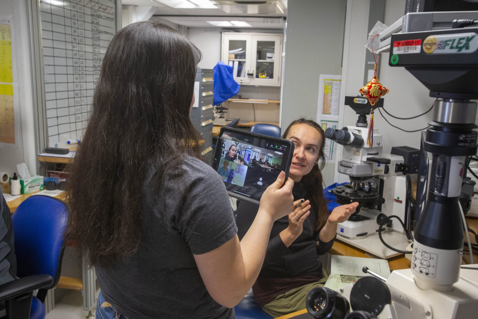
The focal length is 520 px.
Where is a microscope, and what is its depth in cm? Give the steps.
Pixel: (371, 175)
Opposite edges: (360, 97), (377, 231)
Size in the image = √((377 − 360)² + (231 − 97)²) = 135 px
Real size ≈ 53.2 cm
Distance = focal length × real size ÷ size in the image = 520 × 53.2 ÷ 135 = 204.9 cm
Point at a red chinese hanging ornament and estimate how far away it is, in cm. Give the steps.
Pixel: (373, 95)
Opposite edges: (370, 147), (377, 33)
Size in the image = √((377 − 370)² + (147 − 33)²) = 114 px
Real size ≈ 36.7 cm
Distance = focal length × real size ÷ size in the image = 520 × 36.7 ÷ 114 = 167.4 cm
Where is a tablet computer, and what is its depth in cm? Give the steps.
Pixel: (250, 161)
Opposite edges: (212, 162), (291, 160)
Size in the image = √((291 − 212)² + (162 − 160)²) = 79 px
Real size ≈ 22.9 cm
Distance = focal length × real size ÷ size in the image = 520 × 22.9 ÷ 79 = 150.7 cm
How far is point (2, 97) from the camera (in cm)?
252.5
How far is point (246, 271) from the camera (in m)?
1.216
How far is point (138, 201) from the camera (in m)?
1.155
